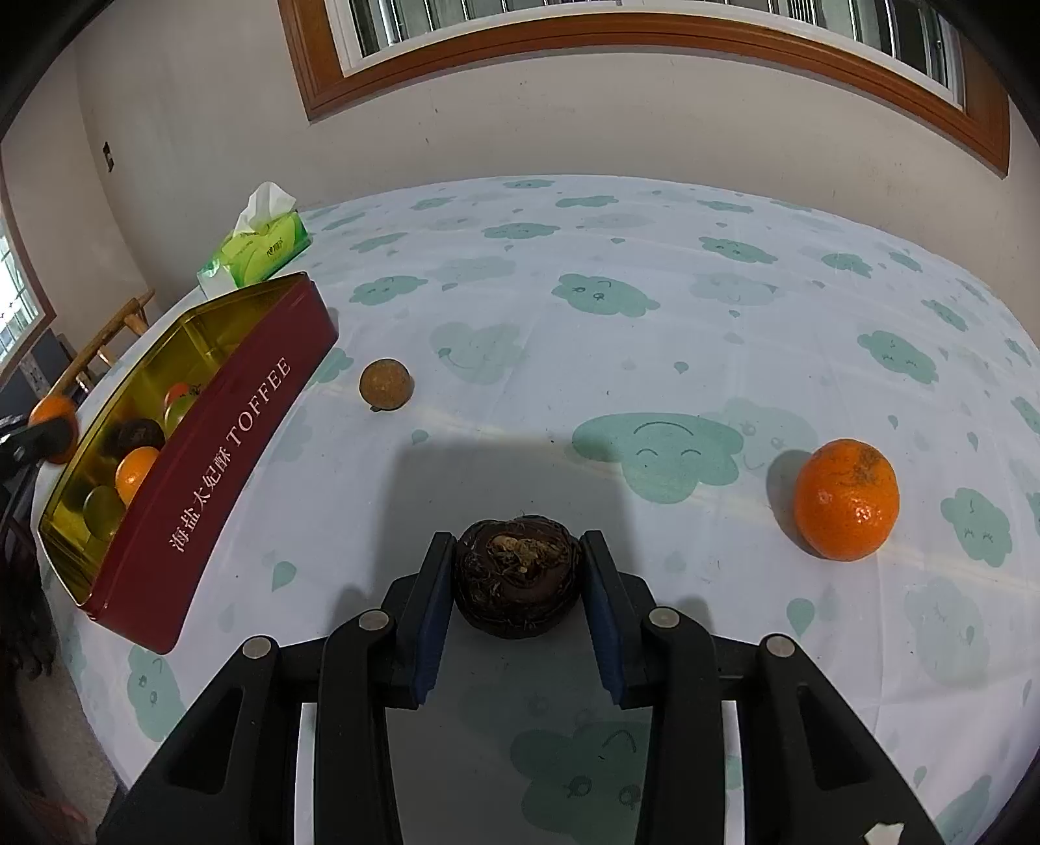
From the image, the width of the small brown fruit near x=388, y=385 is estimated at 2.4 cm.
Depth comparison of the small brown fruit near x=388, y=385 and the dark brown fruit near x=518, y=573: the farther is the small brown fruit.
